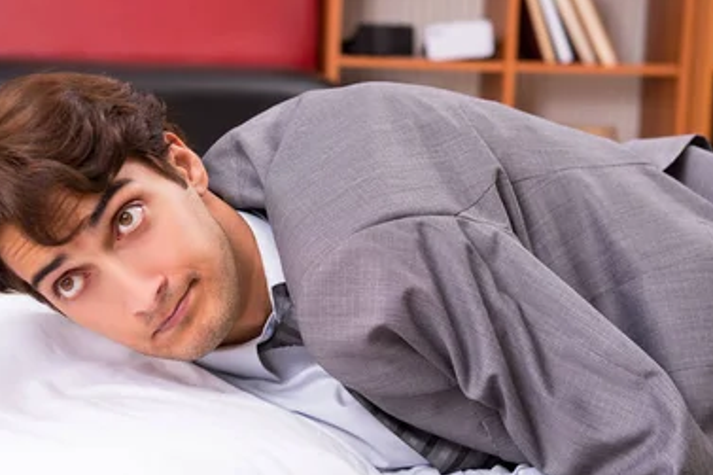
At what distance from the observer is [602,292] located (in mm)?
1298

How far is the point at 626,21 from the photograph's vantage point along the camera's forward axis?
15.0 feet

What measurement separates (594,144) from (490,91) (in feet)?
10.0

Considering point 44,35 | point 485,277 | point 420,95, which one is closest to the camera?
point 485,277

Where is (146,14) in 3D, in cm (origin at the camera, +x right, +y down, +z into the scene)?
(-65, -69, 421)

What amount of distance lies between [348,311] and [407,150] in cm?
19

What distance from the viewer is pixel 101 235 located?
117cm

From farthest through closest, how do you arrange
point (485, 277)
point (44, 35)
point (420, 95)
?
point (44, 35)
point (420, 95)
point (485, 277)

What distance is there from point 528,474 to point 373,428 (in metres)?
0.16

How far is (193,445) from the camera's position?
1120mm

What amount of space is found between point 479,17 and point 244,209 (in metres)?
3.22

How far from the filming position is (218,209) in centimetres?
133

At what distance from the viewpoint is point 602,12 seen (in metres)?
4.55

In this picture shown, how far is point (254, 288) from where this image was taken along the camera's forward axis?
1.33 metres

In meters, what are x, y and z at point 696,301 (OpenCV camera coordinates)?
(0.31, 0.06, 1.26)

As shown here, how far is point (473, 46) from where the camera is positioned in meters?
4.26

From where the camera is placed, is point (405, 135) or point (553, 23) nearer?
point (405, 135)

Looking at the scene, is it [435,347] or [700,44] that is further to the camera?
[700,44]

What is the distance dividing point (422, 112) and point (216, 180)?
0.24m

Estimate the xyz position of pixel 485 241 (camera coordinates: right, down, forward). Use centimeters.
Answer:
(11, 0, 116)

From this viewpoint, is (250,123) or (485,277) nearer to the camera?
(485,277)

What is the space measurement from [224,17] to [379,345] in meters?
3.24

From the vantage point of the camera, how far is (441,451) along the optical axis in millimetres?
1305
